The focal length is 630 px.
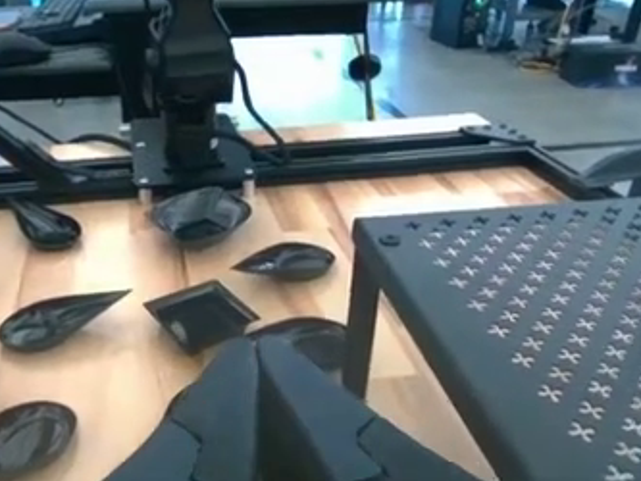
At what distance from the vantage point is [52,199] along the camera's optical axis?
1.962ft

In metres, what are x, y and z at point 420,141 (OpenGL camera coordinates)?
(0.109, 0.112, -0.752)

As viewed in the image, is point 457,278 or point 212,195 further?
point 212,195

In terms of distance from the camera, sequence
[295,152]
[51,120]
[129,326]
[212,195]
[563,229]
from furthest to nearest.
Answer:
1. [51,120]
2. [295,152]
3. [212,195]
4. [129,326]
5. [563,229]

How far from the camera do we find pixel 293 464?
0.078 meters

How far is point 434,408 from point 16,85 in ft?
2.508

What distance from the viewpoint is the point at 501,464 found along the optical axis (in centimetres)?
18.7

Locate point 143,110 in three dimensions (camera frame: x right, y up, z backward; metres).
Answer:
(-0.264, 0.195, -0.909)

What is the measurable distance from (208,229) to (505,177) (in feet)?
1.088

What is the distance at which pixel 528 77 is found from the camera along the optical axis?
408.0cm

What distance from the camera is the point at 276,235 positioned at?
22.37 inches

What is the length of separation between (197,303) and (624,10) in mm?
4786

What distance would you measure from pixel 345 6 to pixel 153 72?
433 mm

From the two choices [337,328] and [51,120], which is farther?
[51,120]

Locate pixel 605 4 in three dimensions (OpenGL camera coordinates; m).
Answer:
(1.811, 1.531, -4.532)

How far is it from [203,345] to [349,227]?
0.218 m

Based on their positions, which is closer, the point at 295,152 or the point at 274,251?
the point at 274,251

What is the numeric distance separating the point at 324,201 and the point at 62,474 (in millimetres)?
386

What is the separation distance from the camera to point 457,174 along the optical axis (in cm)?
71.0

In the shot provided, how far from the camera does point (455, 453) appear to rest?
1.183 feet

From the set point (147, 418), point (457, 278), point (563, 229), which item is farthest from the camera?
point (147, 418)

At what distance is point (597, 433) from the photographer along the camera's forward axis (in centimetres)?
19.1

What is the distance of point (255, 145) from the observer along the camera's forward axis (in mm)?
687
